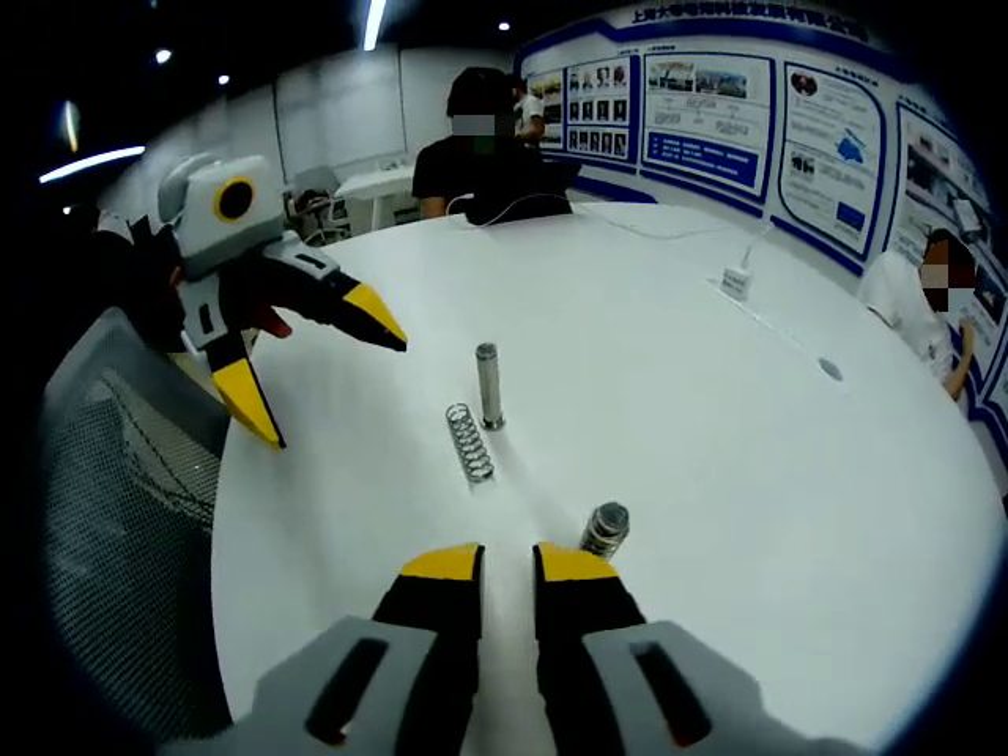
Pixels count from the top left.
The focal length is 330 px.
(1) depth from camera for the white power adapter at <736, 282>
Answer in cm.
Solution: 33.8 centimeters
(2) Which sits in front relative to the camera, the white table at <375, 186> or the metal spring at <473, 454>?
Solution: The metal spring
